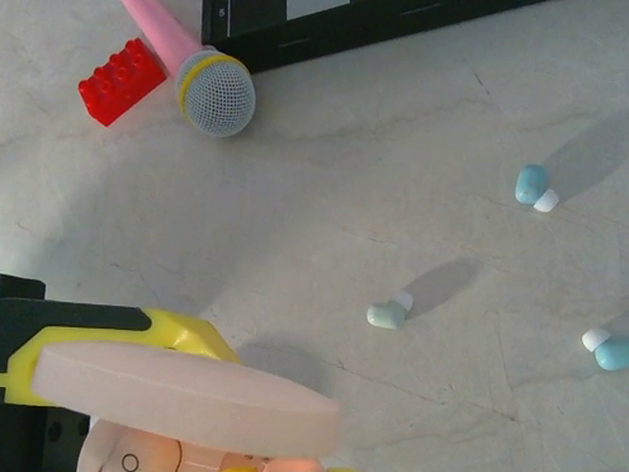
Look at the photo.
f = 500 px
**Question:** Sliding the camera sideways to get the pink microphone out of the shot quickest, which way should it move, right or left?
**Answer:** Right.

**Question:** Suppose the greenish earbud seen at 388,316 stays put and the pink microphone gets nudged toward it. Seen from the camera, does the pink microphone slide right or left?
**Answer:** Right.

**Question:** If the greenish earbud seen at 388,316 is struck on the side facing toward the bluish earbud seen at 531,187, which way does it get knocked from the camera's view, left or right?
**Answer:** Left.

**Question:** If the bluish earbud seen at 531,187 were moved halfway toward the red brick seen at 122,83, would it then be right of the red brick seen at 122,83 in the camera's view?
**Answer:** Yes.

